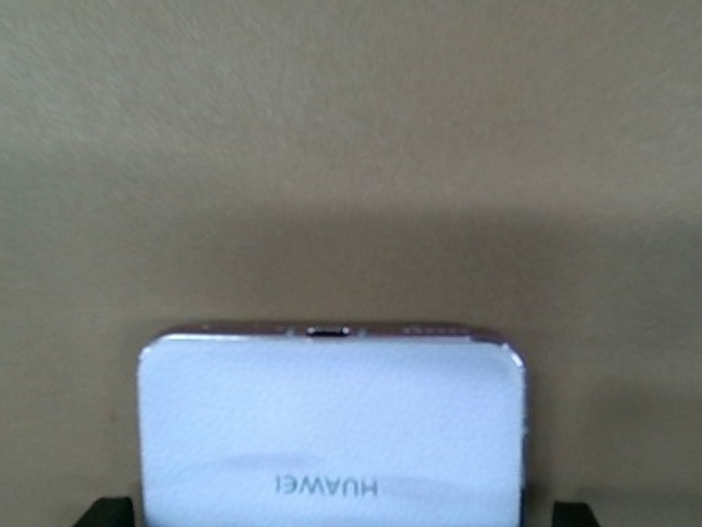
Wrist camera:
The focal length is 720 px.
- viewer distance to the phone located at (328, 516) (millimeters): 141
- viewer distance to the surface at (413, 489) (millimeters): 140
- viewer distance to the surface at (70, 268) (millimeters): 153
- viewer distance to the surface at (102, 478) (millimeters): 158
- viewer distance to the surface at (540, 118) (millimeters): 143
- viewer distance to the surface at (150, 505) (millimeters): 145
